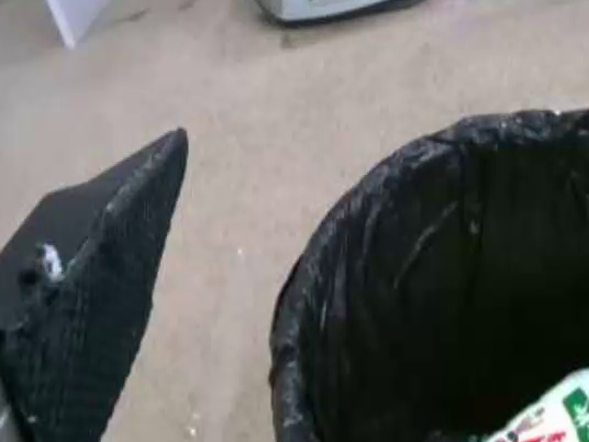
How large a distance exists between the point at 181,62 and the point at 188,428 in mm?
801

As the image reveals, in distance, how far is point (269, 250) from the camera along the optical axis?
30.12 inches

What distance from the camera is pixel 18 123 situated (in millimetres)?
1318

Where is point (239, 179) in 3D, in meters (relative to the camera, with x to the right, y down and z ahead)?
(-0.089, -0.052, 0.896)

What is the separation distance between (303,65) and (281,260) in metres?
0.441

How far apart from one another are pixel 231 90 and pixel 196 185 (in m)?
0.242

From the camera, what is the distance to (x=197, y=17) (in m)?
1.430

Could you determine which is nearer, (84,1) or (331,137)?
(331,137)

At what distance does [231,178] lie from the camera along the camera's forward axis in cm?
90.7

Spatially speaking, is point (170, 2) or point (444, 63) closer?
point (444, 63)

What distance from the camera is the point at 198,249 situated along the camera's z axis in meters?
0.814

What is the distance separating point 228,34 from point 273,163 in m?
0.492

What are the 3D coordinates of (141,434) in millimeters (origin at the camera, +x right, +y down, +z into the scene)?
(-170, 178, 637)

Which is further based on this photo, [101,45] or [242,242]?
[101,45]

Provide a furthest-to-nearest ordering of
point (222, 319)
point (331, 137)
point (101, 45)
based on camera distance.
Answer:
point (101, 45) > point (331, 137) > point (222, 319)

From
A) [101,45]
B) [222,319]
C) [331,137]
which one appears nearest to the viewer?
[222,319]

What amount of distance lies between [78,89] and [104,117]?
198mm

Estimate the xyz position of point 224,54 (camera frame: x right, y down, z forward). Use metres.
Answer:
(-0.157, -0.286, 1.226)

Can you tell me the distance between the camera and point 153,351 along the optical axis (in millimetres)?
714

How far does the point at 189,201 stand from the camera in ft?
2.953

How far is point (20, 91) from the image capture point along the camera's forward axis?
1452mm

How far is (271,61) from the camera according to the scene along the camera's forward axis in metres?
1.140

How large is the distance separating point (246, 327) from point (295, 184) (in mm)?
220
